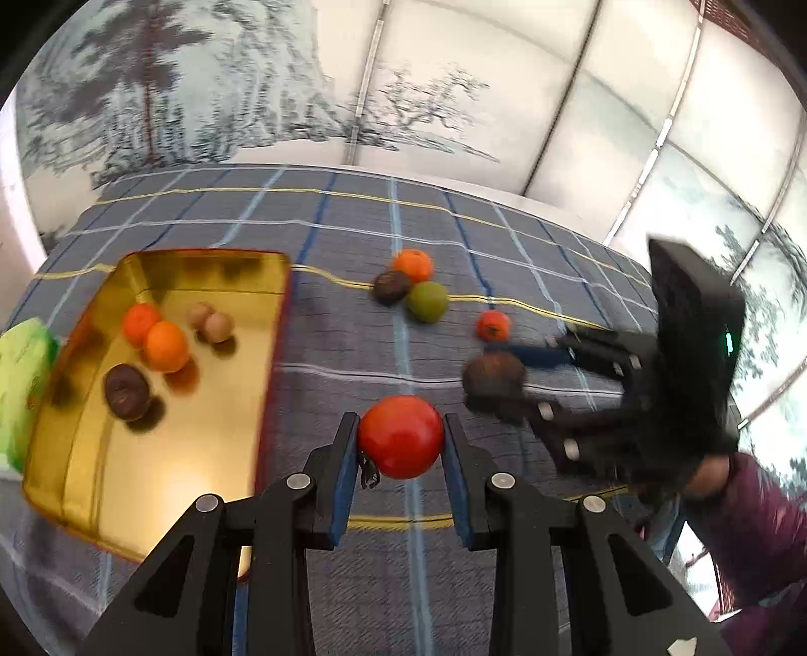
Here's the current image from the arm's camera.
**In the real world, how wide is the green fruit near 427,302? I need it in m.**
0.038 meters

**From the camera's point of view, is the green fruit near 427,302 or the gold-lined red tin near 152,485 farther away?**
the green fruit

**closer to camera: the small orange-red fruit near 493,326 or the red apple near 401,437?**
the red apple

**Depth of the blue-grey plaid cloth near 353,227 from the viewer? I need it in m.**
0.379 meters

